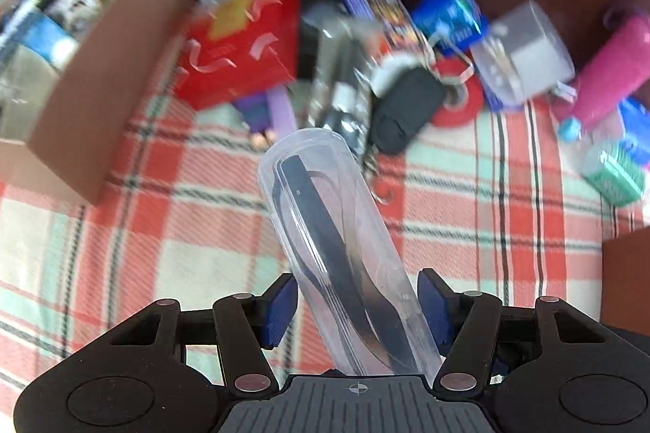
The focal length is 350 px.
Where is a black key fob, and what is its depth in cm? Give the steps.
Position in the image: (415, 98)
Edges: (385, 95), (423, 126)
Span in the image = √((423 − 385)² + (126 − 95)²) = 49 px
True span ≈ 4.5 cm
Depth = focal length × true span / span in the image = 350 × 4.5 / 49 = 32.1 cm
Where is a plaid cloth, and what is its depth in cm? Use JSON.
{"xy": [488, 205], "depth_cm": 34.0}
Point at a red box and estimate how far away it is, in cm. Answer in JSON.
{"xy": [241, 45], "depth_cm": 24.7}
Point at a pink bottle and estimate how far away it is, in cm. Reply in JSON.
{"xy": [636, 51], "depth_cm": 26.1}
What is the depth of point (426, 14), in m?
0.306
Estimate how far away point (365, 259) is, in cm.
13.8
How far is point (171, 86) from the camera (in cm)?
29.0
